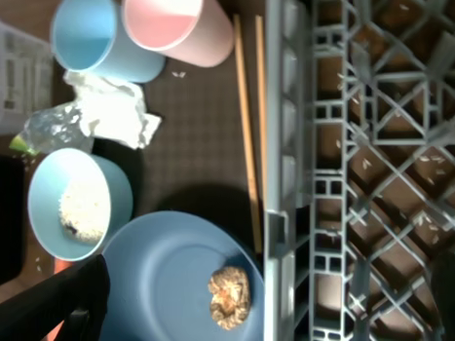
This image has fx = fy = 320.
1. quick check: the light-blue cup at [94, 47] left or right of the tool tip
Left
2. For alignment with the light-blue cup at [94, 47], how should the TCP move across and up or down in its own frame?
17.9cm left / 4.7cm up
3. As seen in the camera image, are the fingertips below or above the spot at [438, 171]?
Below
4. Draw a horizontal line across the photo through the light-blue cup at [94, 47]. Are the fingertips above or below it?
Below
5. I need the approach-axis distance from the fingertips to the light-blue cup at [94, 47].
Roughly 25.9cm
